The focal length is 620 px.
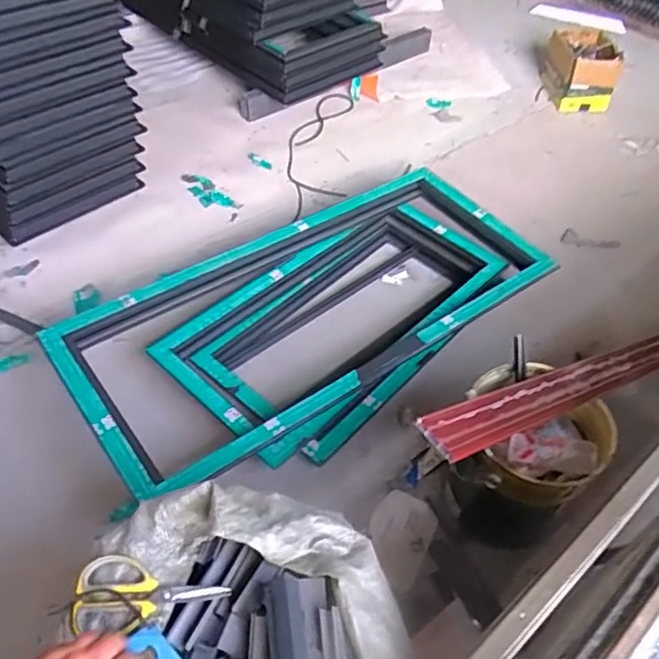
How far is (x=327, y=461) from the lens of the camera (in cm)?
148.5

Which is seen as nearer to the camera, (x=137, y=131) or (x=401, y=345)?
(x=401, y=345)

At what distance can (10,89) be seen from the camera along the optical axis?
1635 mm

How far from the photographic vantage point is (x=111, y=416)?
4.493ft

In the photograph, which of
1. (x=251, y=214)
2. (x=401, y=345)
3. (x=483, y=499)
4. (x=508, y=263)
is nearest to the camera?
(x=483, y=499)

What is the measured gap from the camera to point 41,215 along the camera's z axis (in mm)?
1905

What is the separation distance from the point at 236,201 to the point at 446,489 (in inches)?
51.71

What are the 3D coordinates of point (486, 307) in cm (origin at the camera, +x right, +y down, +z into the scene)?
(42.4, -6.1, 167.0)

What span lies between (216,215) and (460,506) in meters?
1.276

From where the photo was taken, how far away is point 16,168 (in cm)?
179.2

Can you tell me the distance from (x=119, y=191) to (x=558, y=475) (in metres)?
1.622

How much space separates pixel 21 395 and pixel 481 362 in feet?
3.984

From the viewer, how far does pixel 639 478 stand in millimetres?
795

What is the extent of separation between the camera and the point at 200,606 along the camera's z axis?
2.304 ft

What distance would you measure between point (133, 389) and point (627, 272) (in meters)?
1.660

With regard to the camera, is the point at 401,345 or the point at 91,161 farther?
the point at 91,161

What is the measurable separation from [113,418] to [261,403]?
0.370m

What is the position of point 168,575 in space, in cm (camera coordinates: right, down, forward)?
(-19.0, 29.0, 73.1)

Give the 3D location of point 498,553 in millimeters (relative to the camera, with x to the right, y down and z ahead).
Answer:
(378, 501, 1385)

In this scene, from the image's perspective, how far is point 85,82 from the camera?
5.855ft

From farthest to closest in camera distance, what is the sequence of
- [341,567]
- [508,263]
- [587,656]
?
[508,263] → [341,567] → [587,656]

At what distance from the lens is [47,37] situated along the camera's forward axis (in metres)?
1.660

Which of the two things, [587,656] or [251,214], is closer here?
[587,656]
